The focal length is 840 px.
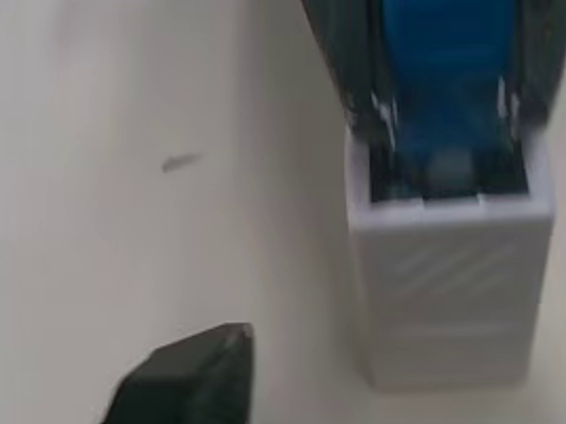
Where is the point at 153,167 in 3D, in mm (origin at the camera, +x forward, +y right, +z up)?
(133, -20, 7)

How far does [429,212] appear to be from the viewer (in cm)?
7.9

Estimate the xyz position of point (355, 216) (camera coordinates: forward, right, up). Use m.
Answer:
(0.082, 0.007, 0.000)

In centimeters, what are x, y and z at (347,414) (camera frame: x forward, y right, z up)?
(10.3, 0.8, -2.5)

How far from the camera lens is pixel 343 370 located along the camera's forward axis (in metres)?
0.106

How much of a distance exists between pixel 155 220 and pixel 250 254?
1.6 cm

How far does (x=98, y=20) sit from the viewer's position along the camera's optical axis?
0.522ft

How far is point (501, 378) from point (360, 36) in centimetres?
4.6

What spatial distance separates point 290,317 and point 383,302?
2.5cm

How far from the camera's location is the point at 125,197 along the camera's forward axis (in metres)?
0.130

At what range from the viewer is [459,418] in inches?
3.95

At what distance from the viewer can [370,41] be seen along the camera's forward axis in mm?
80

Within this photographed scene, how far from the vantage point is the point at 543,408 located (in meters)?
0.099

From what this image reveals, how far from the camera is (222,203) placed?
12.5 centimetres

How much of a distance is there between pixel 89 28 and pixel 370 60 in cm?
9.0

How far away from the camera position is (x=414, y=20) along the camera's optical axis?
0.246ft
